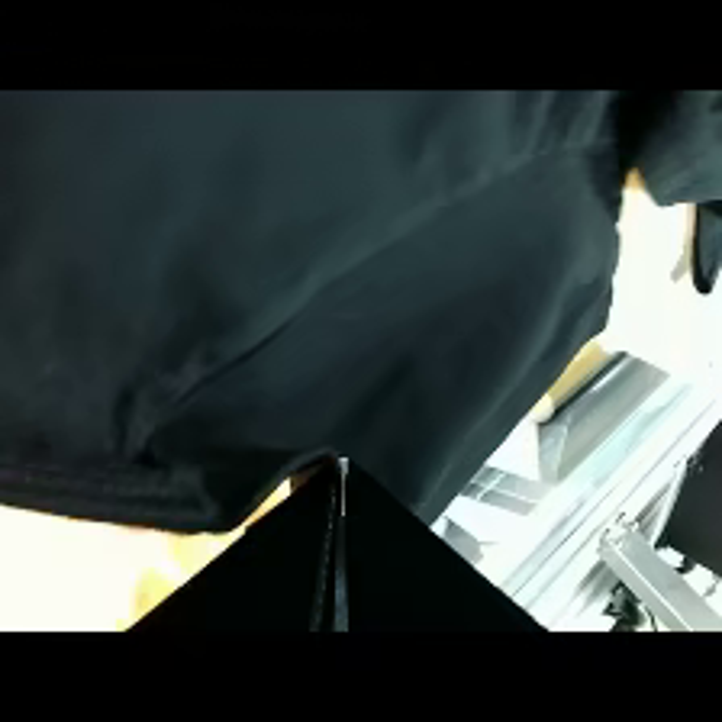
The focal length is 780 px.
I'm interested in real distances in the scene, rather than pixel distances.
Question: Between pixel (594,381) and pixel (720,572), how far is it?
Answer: 28.1cm.

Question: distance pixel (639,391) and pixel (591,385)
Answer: 6.1cm.

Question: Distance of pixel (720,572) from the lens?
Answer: 64.0cm.

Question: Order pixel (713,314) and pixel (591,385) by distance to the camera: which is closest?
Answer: Pixel (591,385).

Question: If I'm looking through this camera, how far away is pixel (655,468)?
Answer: 58.2cm.

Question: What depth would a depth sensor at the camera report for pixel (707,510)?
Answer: 63.0cm.

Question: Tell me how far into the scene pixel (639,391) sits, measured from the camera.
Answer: 51.0cm.

